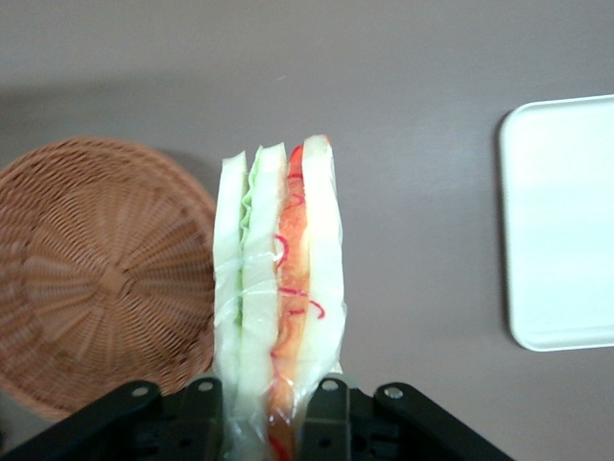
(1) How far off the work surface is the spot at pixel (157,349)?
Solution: 16 mm
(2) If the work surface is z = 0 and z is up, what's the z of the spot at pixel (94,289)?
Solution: 18 mm
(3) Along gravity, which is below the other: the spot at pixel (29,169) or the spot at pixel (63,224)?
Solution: the spot at pixel (63,224)
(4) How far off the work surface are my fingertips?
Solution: 250 mm
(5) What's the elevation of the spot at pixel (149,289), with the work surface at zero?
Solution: 19 mm
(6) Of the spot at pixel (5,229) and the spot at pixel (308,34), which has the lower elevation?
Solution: the spot at pixel (308,34)
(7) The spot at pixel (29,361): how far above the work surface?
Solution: 34 mm
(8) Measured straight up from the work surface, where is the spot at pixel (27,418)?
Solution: 0 mm
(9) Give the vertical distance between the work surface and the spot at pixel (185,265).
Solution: 19 mm
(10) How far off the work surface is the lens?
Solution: 409 mm
